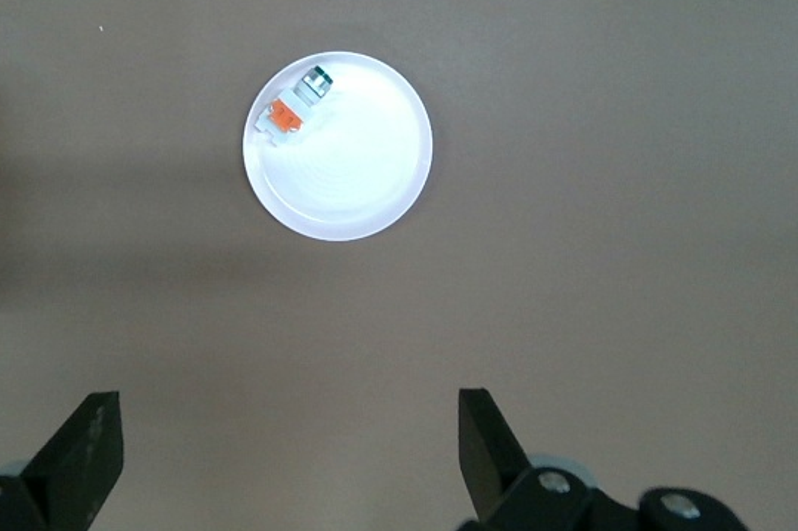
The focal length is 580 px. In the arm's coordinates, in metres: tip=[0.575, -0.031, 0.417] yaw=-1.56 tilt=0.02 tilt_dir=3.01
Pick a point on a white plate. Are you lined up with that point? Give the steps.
White plate: at (361, 184)
Going straight down, the gripper lands at: (314, 194)
Error right in the image ≈ 0.048 m
Error up in the image ≈ 0.010 m
Image right, in the arm's axes = (cos(yaw), sin(yaw)) = (cos(-1.56), sin(-1.56)) = (0.011, -1.000)
Image up, in the arm's axes = (-sin(yaw), cos(yaw)) = (1.000, 0.011)
Move = error right × image right + error up × image up = 0.048 × (0.011, -1.000) + 0.010 × (1.000, 0.011) = (0.011, -0.048) m
Target = tip + move = (0.575, -0.031) + (0.011, -0.048) = (0.586, -0.079) m
Length of the move = √(0.011² + (-0.048)²) = 0.049 m
Lined up (within 0.02 m)? 0.049 ≥ 0.02, so no
